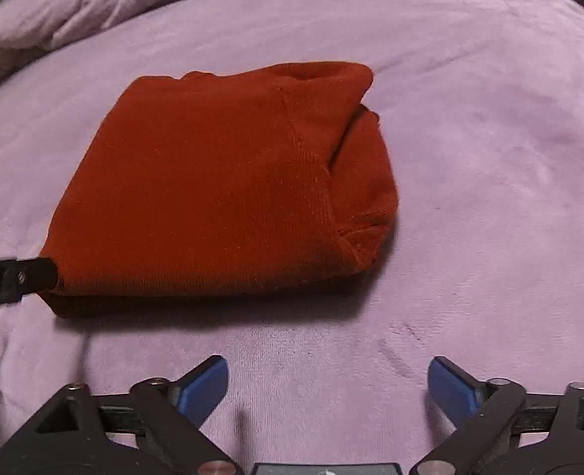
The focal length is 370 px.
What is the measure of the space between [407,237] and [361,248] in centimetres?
5.1

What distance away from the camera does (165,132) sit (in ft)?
0.813

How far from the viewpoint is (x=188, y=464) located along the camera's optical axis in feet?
0.184

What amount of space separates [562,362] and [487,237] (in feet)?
0.286

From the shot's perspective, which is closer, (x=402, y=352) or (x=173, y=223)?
(x=402, y=352)

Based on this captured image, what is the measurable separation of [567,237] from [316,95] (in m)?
0.191

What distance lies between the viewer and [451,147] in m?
0.257

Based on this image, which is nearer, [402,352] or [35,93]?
[402,352]

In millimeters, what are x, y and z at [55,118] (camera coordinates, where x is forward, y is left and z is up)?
(469, 368, 191)

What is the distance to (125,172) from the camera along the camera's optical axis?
0.229 m

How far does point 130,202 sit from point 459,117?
260 mm

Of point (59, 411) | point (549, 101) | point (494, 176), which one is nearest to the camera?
point (59, 411)

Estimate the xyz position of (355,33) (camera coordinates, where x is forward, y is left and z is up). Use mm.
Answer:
(413, -73, 259)

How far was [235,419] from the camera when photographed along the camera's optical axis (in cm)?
16.2

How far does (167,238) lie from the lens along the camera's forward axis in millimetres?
193

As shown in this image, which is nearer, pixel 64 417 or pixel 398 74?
pixel 64 417

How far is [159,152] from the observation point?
0.767ft

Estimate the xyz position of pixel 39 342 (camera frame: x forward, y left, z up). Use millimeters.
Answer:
(214, 184, -69)

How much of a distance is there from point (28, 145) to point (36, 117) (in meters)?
0.105

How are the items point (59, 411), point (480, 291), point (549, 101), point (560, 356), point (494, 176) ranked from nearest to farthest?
point (59, 411) → point (560, 356) → point (480, 291) → point (494, 176) → point (549, 101)

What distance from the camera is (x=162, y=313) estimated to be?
20.5 cm

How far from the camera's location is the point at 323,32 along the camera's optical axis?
430mm

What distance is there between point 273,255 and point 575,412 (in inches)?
5.52
